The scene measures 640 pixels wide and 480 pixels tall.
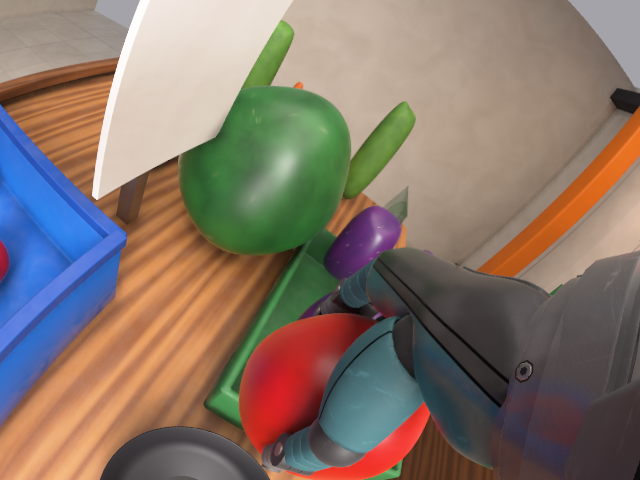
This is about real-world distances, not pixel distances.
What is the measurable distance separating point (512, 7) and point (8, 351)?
11.057 feet

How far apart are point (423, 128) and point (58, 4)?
17.353 ft

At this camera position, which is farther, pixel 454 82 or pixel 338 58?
pixel 338 58

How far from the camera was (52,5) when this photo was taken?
2.402 meters

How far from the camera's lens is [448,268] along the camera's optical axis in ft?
0.310

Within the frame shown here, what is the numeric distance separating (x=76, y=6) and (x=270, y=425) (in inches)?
229.48

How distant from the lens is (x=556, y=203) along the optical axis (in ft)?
5.837

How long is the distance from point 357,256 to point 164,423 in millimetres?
527

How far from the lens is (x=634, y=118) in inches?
49.97

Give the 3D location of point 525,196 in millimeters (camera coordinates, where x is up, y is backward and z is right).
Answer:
(437, -2687, 2065)

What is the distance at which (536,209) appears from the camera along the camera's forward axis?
2542 millimetres

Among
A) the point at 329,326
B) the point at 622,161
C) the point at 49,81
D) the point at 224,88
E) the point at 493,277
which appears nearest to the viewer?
the point at 493,277

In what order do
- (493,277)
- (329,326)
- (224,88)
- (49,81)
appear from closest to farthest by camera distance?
(493,277), (329,326), (224,88), (49,81)

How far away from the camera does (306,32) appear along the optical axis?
2473mm

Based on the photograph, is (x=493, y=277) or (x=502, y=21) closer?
(x=493, y=277)

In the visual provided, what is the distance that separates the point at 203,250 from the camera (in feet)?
2.412

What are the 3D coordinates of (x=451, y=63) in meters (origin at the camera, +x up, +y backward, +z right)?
(1.543, -2.296, 1.150)

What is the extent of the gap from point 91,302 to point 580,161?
3.461m

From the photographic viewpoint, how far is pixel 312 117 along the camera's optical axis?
0.575 metres

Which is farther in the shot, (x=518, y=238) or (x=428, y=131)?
(x=428, y=131)

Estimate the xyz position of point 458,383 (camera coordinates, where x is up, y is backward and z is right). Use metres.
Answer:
(-0.030, -0.056, 0.029)

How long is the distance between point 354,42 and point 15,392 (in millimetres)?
3031

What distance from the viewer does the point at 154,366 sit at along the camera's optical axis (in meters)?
0.488
